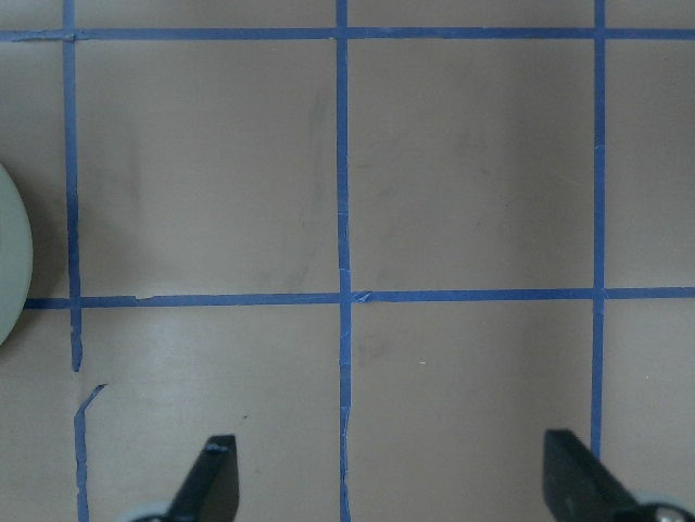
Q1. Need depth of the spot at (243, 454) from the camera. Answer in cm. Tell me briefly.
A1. About 46.6 centimeters.

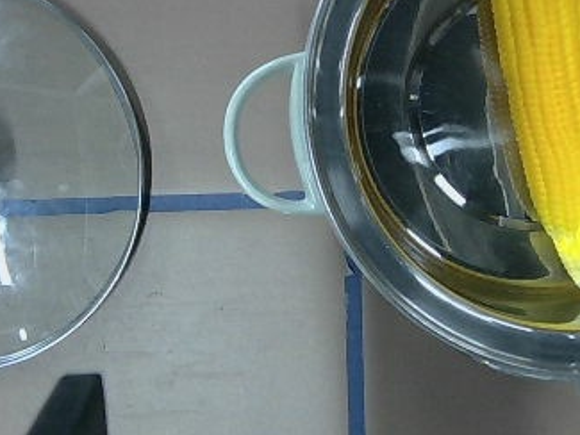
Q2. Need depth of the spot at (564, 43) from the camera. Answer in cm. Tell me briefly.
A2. About 37.6 centimeters.

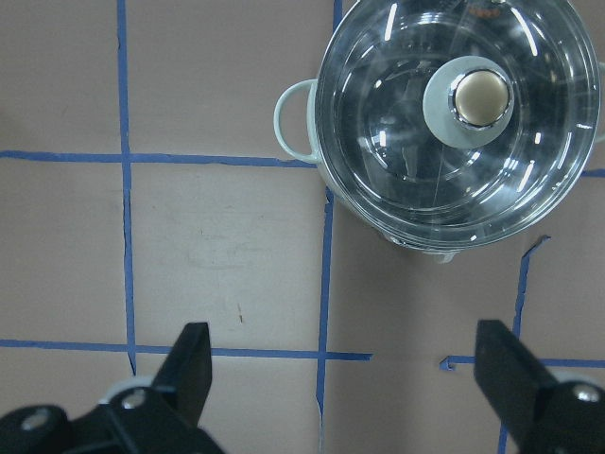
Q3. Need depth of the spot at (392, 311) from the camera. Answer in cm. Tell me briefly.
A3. About 54.0 centimeters.

